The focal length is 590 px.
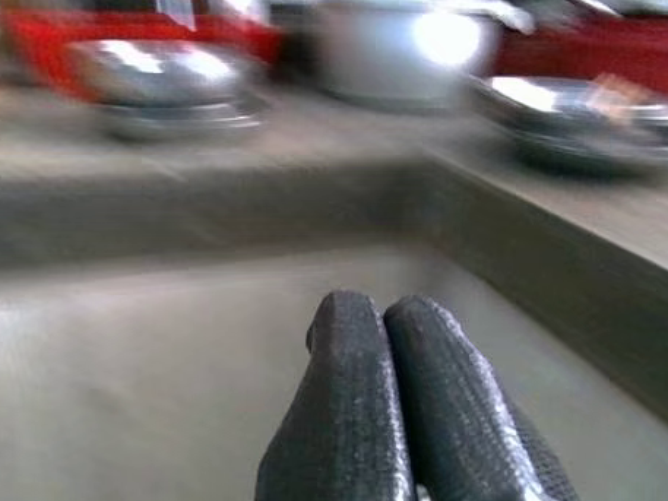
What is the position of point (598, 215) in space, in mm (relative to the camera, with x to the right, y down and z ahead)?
(175, -23, 395)

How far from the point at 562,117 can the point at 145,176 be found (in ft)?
1.03

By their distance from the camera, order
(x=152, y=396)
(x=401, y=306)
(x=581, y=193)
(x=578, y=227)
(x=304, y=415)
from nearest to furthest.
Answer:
(x=304, y=415) < (x=401, y=306) < (x=578, y=227) < (x=581, y=193) < (x=152, y=396)

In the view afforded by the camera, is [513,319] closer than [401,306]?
No

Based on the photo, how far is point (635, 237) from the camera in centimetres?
35.7

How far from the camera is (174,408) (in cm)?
51.0

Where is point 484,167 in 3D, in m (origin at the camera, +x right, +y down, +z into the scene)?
(0.128, -0.071, 0.506)

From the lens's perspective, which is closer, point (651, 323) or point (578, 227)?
point (651, 323)

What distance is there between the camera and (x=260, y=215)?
1.524ft

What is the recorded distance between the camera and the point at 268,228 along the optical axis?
0.47m

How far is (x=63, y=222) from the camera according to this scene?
422 millimetres

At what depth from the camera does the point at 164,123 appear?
1.572ft

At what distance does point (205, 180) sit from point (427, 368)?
1.284 feet

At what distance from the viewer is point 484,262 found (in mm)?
496

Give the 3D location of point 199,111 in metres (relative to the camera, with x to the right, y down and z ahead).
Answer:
(-0.107, -0.111, 0.475)

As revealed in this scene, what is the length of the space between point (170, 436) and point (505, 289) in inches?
12.37

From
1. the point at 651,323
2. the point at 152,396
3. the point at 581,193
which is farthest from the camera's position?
the point at 152,396

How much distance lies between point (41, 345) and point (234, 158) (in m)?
0.21

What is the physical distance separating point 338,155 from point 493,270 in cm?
15.7

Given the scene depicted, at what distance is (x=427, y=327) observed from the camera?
0.271 ft

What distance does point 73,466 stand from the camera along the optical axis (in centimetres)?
50.4

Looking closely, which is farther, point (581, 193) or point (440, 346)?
point (581, 193)

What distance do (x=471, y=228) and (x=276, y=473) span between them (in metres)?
0.46
